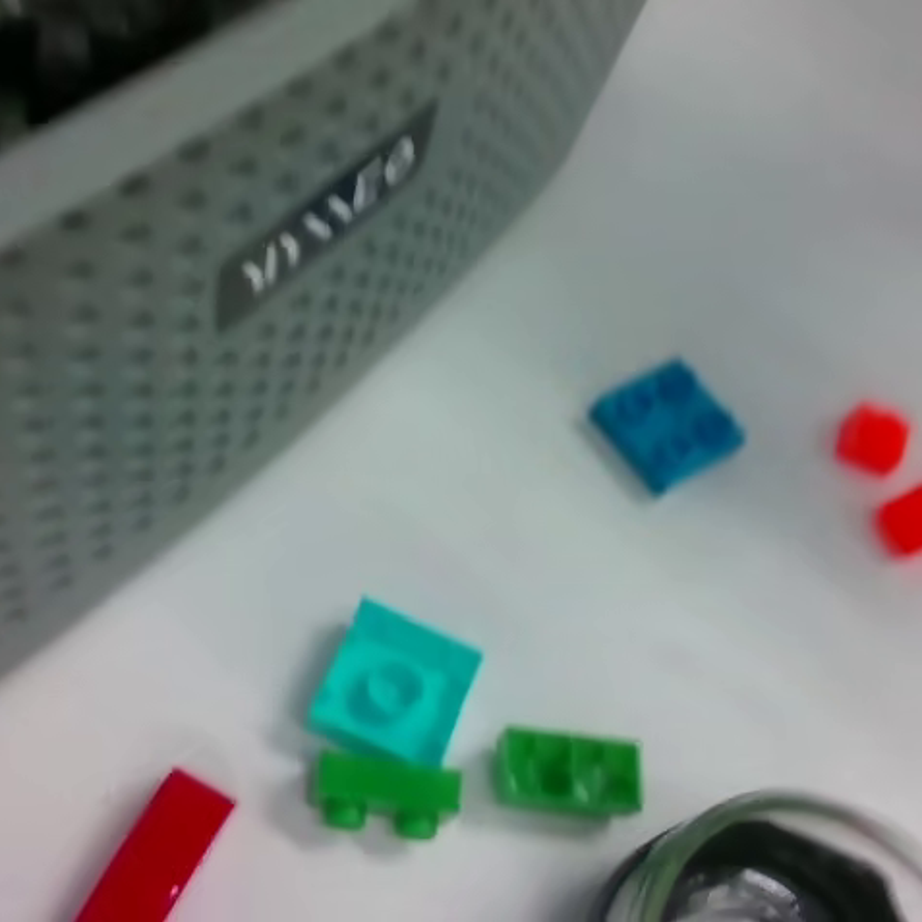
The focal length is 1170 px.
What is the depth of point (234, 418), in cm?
24.5
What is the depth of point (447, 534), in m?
0.302
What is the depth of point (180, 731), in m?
0.263
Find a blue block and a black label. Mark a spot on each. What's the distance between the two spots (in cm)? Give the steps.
Blue block: pixel (395, 687), depth ≈ 26.7 cm
Black label: pixel (279, 256), depth ≈ 20.7 cm
Offset across the image ≈ 8.9 cm
Depth offset = 26.7 - 20.7 = 6.0 cm
Total distance = √(offset across the image² + depth offset²) = √(8.9² + 6.0²) = 10.7 cm
